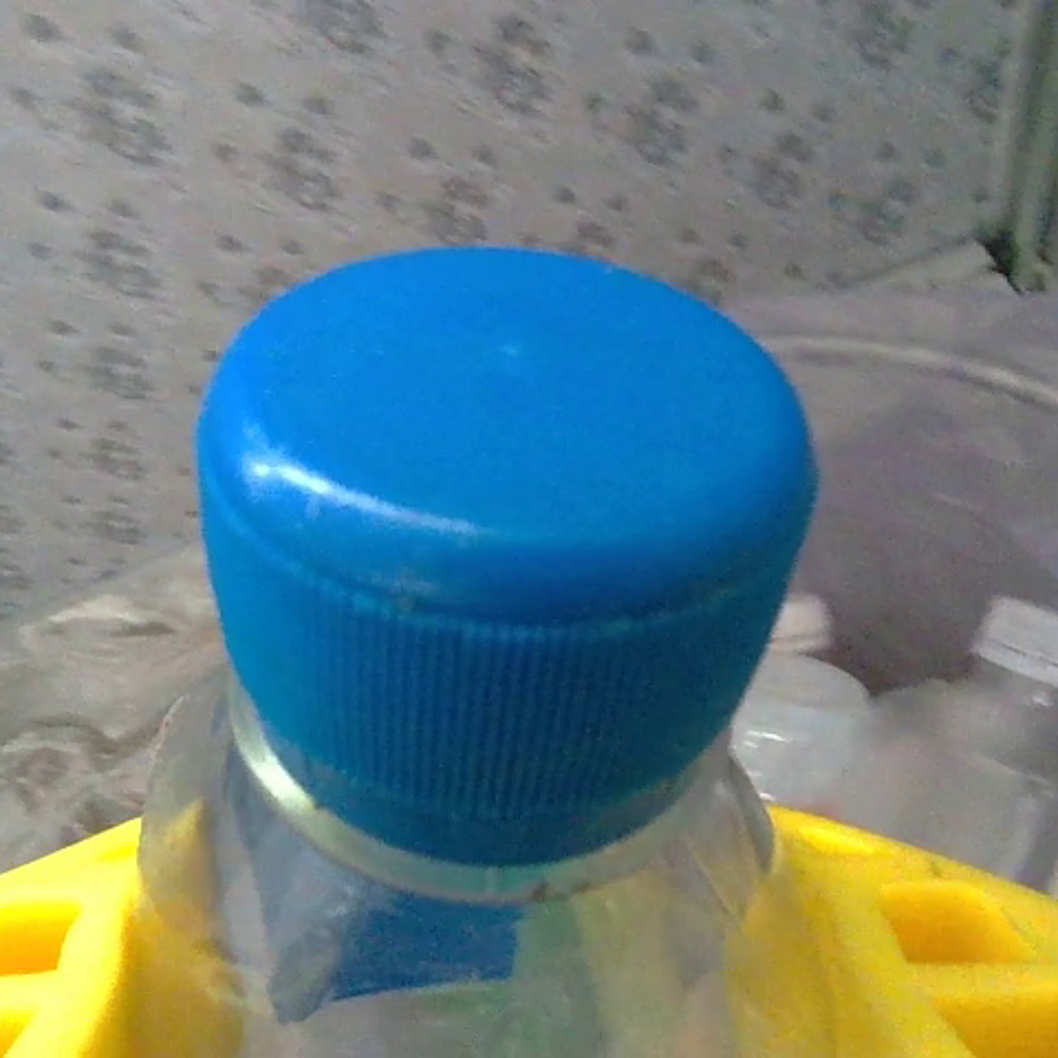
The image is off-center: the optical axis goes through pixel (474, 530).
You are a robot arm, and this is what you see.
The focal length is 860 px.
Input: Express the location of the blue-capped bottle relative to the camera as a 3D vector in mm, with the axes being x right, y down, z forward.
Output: (-1, 20, 58)
